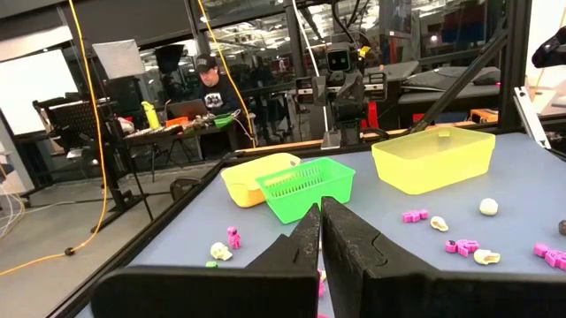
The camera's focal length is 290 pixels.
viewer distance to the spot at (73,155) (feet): 8
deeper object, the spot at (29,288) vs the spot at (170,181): spot at (170,181)
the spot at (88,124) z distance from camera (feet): 7
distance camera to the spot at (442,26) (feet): 11
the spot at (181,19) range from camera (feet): 11
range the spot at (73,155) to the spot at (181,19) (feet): 7
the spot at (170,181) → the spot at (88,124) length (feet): 4
